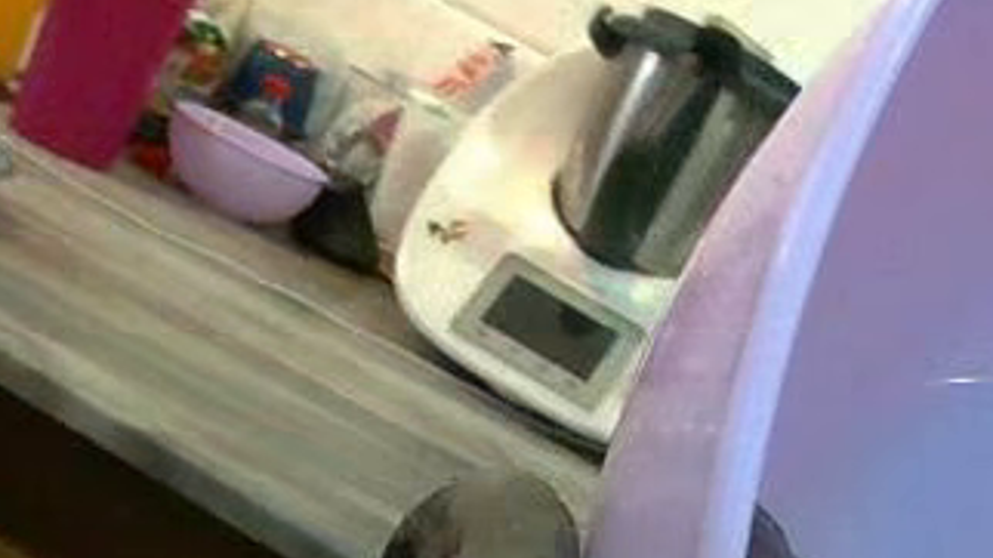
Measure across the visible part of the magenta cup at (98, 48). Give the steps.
Actual size ≈ 8.7 cm
Edge pixels: (43, 22), (157, 77)
Size in the image = √((157 - 43)² + (77 - 22)²) = 127 px
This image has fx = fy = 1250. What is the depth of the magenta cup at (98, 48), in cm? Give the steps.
Depth = focal length × actual size / size in the image = 1250 × 8.7 / 127 = 85.6 cm
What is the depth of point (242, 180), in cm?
98.8
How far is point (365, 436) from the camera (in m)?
0.649
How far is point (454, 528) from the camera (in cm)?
8.1
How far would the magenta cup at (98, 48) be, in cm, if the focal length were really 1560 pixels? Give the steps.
Depth = focal length × actual size / size in the image = 1560 × 8.7 / 127 = 106.9 cm
